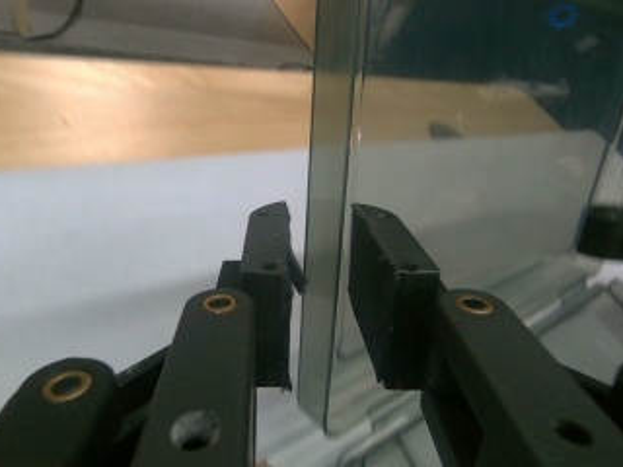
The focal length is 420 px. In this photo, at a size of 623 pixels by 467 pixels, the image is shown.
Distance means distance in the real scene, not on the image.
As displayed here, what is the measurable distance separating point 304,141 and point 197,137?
0.078 meters

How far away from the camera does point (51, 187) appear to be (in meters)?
0.158

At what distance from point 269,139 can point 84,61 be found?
120mm

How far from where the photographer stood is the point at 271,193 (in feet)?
0.696

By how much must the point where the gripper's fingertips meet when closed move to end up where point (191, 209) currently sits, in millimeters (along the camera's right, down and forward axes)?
(-53, -13, 71)

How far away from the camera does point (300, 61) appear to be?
1.799 metres

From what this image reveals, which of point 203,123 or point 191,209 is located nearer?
point 191,209

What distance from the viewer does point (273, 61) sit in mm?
1704

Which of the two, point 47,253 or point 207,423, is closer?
point 207,423

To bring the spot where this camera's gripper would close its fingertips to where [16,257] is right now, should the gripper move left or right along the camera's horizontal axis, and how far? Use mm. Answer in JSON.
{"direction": "left", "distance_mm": 101}

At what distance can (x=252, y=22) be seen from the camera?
182.7 centimetres

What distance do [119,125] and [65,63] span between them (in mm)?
55

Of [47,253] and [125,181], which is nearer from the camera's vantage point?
[47,253]

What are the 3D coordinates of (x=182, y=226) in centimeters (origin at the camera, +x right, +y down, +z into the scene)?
(-5.5, -0.3, 17.5)

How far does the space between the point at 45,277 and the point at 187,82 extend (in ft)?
0.581

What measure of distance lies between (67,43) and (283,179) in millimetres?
1372

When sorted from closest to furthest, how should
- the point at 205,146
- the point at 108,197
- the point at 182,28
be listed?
the point at 108,197
the point at 205,146
the point at 182,28

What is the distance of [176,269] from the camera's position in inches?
6.36

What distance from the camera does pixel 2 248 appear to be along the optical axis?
13.5 cm

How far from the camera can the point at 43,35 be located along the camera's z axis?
1.203m

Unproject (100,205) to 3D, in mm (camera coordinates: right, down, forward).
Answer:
(-85, -11, 163)

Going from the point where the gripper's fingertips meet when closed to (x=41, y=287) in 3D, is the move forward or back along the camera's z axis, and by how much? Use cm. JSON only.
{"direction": "forward", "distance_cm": 2.2}

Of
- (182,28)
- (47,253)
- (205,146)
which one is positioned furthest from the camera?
(182,28)

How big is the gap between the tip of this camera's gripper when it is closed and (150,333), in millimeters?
72

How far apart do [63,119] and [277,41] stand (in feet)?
5.876

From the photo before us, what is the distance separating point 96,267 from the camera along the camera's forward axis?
14.7cm

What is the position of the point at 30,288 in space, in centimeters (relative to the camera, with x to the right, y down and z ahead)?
(-9.3, 1.8, 13.2)
